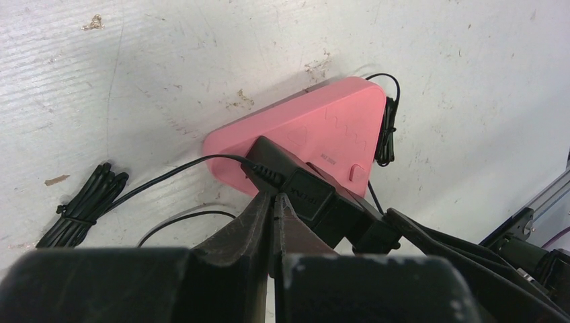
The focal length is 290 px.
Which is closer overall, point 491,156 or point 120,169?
point 120,169

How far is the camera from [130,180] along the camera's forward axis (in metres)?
0.190

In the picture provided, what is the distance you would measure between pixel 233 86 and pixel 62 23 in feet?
0.327

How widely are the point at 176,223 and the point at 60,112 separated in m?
0.100

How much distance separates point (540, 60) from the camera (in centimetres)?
40.2

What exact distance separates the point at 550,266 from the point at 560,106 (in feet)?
0.850

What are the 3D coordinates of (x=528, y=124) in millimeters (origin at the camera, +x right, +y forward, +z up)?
(374, 438, 61)

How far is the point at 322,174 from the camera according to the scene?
199mm

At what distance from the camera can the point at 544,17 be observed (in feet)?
1.233

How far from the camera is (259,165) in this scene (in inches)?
6.69

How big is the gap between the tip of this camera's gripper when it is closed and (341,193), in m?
0.054

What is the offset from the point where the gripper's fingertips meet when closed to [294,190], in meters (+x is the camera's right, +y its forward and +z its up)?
(0.011, 0.011, 0.003)

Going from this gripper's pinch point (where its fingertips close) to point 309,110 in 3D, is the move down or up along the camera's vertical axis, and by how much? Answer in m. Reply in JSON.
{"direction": "up", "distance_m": 0.053}

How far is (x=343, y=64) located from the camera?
0.246 m

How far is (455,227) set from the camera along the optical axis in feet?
1.361

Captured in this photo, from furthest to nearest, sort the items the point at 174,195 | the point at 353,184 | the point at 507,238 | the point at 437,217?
1. the point at 507,238
2. the point at 437,217
3. the point at 353,184
4. the point at 174,195

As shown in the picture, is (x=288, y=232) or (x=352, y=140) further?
(x=352, y=140)

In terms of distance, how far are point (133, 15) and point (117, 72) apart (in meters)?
0.034

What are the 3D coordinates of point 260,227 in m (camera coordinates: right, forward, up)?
(-0.008, 0.097, -0.021)

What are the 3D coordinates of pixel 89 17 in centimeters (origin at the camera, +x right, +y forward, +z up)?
(-10.6, 15.7, 8.1)

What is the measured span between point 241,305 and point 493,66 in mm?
422

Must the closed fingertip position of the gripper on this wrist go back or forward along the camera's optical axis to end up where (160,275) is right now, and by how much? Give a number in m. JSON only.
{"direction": "back", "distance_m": 0.117}

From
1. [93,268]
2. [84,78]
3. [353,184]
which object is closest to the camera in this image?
[93,268]

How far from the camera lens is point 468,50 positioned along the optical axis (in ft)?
1.053

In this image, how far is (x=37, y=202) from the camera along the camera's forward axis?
16.9cm

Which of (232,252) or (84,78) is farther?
(84,78)

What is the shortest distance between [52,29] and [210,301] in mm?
177
